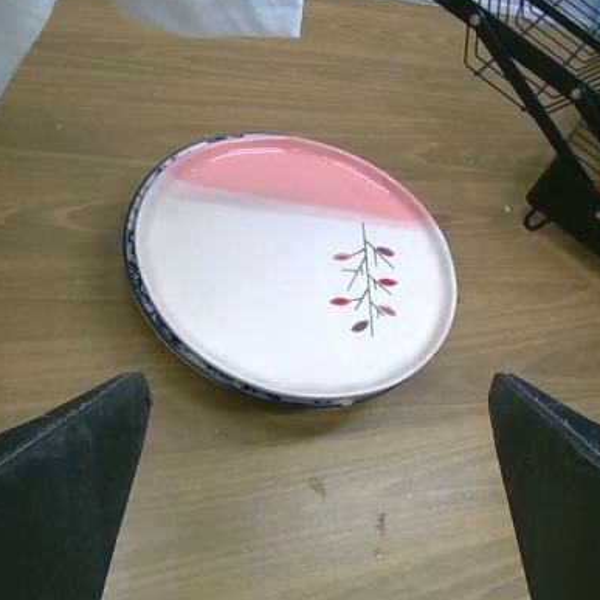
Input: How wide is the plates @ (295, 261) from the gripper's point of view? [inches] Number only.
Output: 8.3
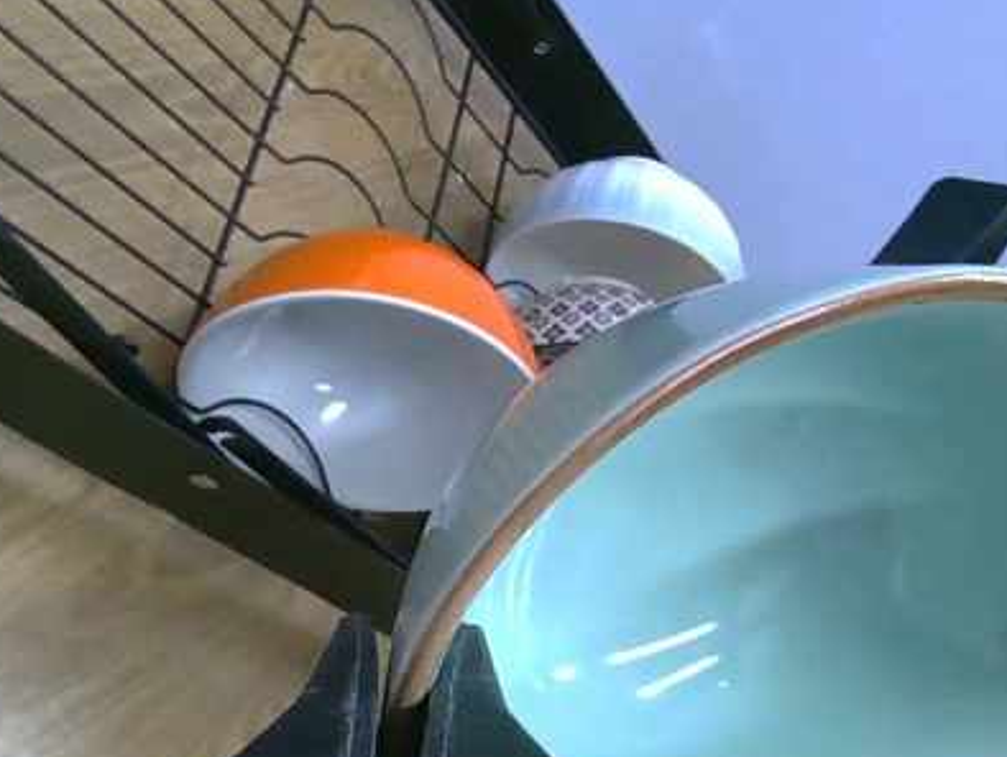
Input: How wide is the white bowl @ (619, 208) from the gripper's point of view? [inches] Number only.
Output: 2.0
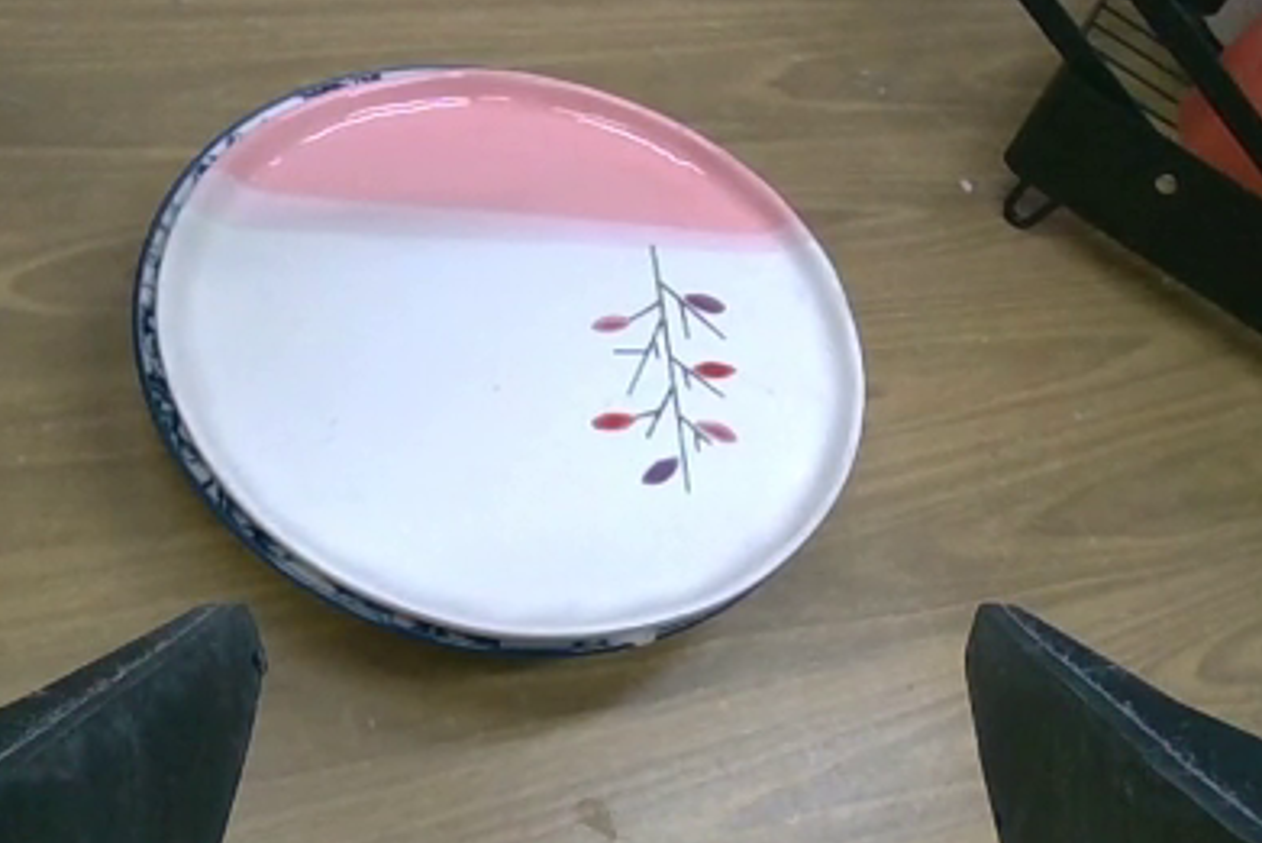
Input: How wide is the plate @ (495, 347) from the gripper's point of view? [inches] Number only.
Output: 8.3
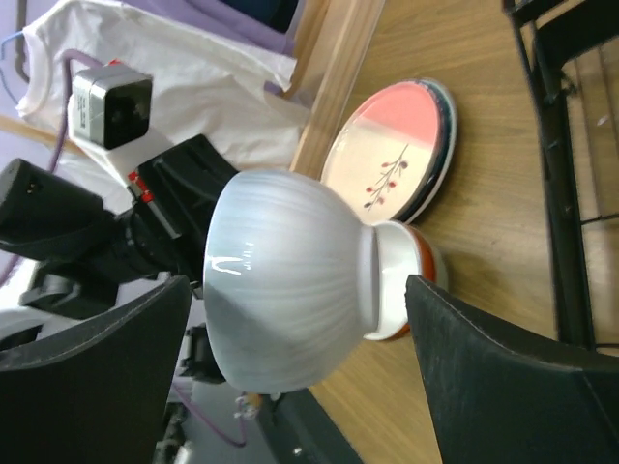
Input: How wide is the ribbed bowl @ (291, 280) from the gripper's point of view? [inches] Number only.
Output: 2.9
